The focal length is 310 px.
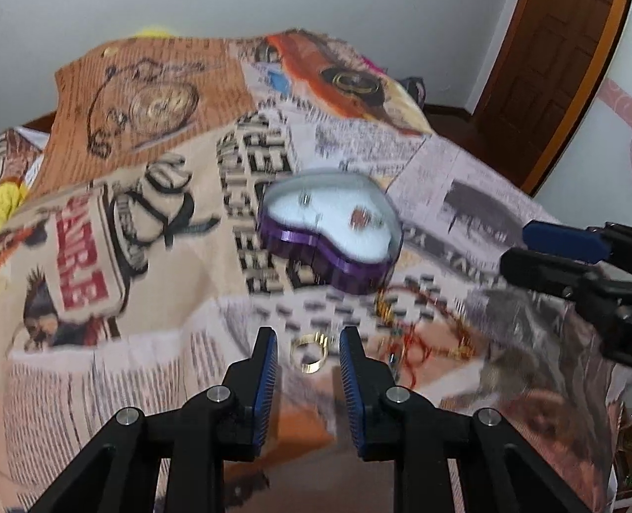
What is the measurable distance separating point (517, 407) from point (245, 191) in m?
0.254

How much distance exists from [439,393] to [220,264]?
15.3 cm

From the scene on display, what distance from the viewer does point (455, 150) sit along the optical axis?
354 millimetres

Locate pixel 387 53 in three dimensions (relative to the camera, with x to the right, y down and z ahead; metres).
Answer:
(0.408, -1.143, 1.408)

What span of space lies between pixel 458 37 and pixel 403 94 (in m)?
1.414

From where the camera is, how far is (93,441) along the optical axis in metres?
0.049

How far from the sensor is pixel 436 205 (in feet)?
0.895

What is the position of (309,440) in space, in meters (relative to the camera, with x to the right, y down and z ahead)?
(-0.002, 0.084, 0.121)

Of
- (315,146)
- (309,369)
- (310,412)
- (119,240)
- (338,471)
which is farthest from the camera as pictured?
(315,146)

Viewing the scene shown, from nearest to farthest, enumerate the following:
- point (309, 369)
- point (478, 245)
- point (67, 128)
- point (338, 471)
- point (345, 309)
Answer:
point (338, 471), point (309, 369), point (345, 309), point (478, 245), point (67, 128)

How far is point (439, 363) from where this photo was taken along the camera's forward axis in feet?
0.527

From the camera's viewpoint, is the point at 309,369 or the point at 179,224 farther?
the point at 179,224

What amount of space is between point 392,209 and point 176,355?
0.174 meters

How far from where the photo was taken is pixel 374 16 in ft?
3.887

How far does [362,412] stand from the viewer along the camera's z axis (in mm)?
73

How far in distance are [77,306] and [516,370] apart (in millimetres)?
294

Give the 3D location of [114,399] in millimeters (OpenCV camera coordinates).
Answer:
(-114, 81, 130)

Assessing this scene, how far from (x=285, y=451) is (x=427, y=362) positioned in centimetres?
9.4

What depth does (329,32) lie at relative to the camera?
1.210 m

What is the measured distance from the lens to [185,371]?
142 mm

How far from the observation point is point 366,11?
45.28 inches
